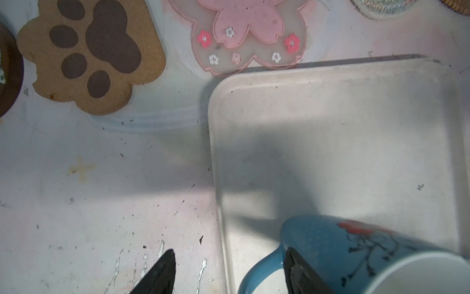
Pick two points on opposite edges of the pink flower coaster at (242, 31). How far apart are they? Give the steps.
True span ≈ 11.8 cm
Edge pixels: (191, 37), (306, 37)
Apparent span = 306 - 191 = 115 px
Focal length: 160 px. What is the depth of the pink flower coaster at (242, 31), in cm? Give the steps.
Distance = focal length * true span / apparent span = 160 * 11.8 / 115 = 16.4 cm
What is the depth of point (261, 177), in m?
0.17
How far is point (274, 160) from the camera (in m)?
0.17
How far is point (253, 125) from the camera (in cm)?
16.6
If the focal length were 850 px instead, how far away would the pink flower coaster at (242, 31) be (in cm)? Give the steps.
Distance = focal length * true span / apparent span = 850 * 11.8 / 115 = 87.2 cm
